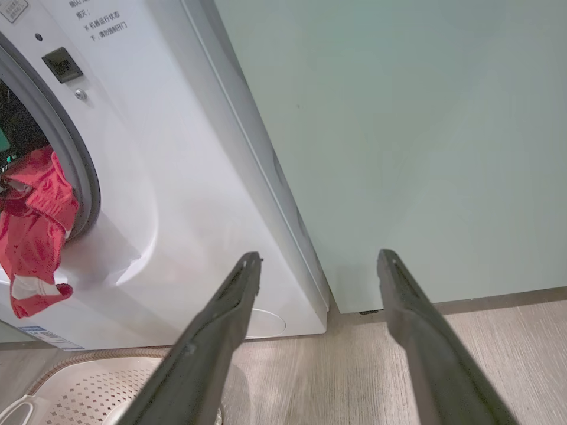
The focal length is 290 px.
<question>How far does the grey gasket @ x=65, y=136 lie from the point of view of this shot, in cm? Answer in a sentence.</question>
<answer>The z-distance from the camera to the grey gasket @ x=65, y=136 is 28.2 centimetres.</answer>
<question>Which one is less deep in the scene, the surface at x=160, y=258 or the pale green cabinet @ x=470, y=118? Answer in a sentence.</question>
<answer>When the surface at x=160, y=258 and the pale green cabinet @ x=470, y=118 are compared by distance to the camera, the closer is the pale green cabinet @ x=470, y=118.</answer>
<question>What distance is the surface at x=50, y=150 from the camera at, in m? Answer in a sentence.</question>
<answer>In camera coordinates, the surface at x=50, y=150 has a depth of 0.322 metres.</answer>
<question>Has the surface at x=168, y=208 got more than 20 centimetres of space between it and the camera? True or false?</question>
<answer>true</answer>
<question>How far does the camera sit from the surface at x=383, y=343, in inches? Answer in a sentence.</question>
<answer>From the viewpoint of this photo, the surface at x=383, y=343 is 18.4 inches away.</answer>
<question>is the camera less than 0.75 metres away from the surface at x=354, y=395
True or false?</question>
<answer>true</answer>
